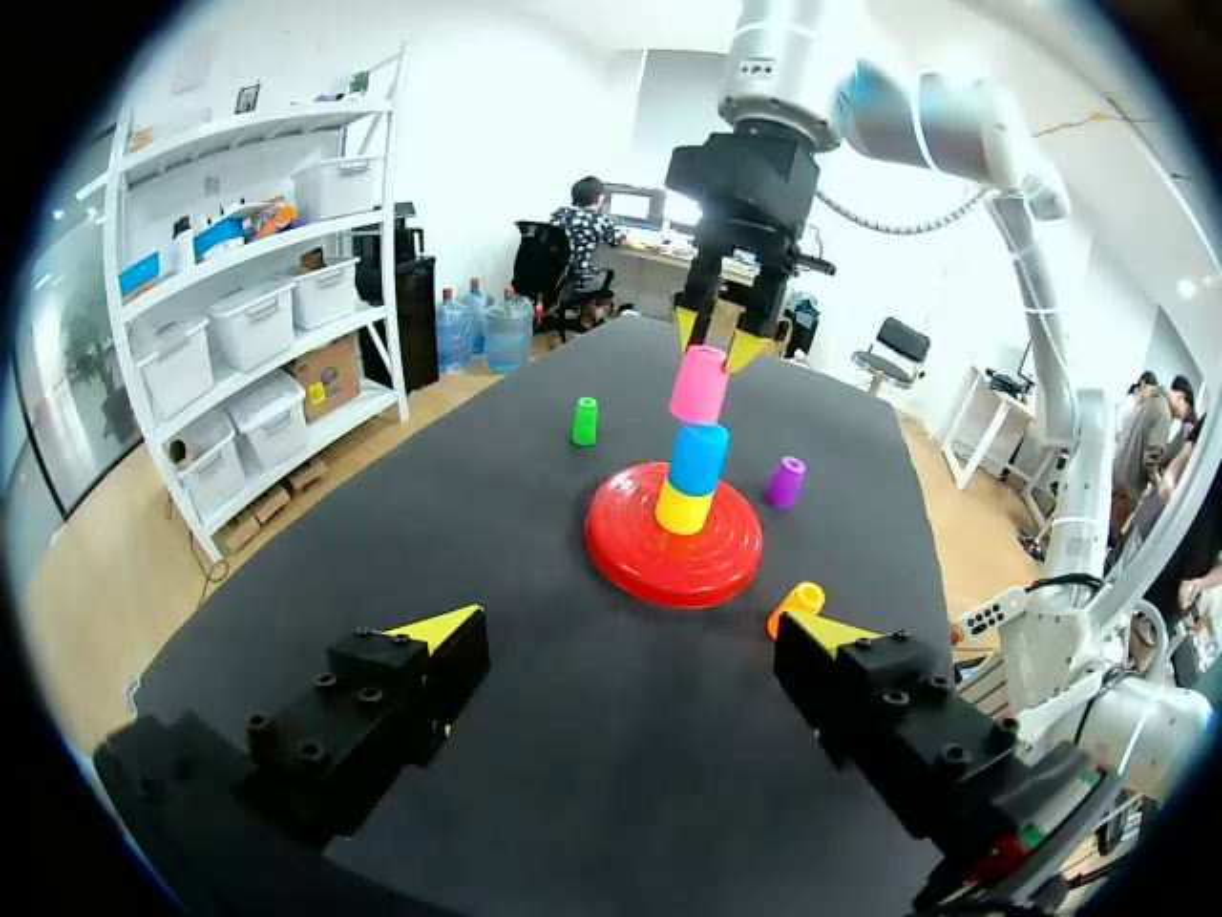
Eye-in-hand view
Q1. Does a 7 cm opening suffice to grasp the pink cylinder at (697, 396) across its width?
A) No B) Yes
A1. B

Q2. From the camera, how far is the green cylinder at (587, 405)?
A) 46.5 cm B) 9.1 cm C) 15.7 cm D) 27.0 cm
A2. A

Q3. How far does the pink cylinder at (697, 396) extend at its longest?
A) 3.0 cm B) 6.2 cm C) 0.7 cm D) 1.4 cm
A3. B

